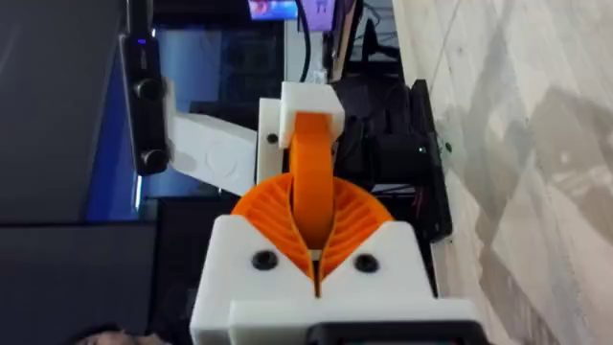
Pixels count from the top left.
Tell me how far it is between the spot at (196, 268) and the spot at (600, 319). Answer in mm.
1460
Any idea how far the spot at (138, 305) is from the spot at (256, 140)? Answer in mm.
1539
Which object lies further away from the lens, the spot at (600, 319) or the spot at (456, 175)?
spot at (456, 175)
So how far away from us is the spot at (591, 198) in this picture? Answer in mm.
197
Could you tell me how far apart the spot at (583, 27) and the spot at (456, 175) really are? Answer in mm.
185
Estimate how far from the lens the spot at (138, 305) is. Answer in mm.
1507
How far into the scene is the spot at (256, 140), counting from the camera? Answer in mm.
281
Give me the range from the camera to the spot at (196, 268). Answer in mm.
1463
